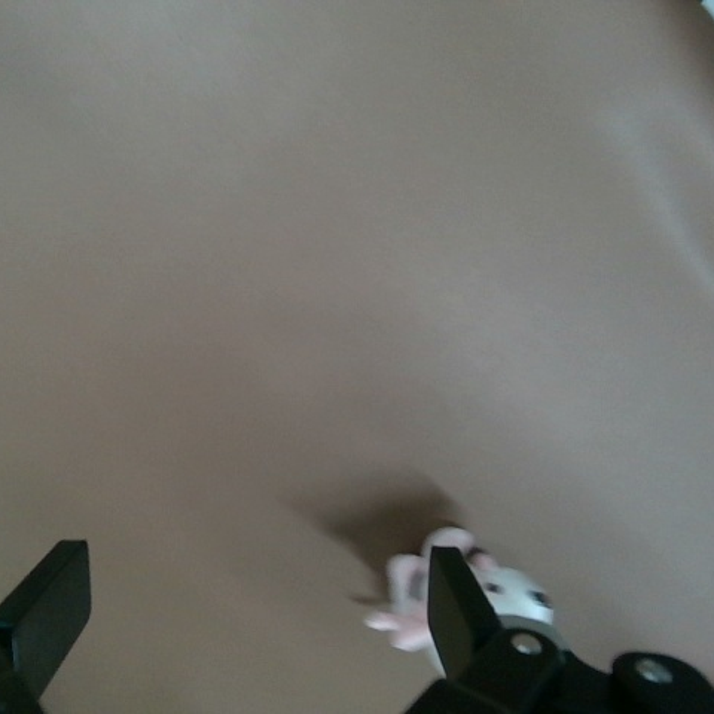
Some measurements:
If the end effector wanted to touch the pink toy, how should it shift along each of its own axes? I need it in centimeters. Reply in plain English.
20.6 centimetres to the right, 17.7 centimetres down and 34.6 centimetres forward, relative to the hand.
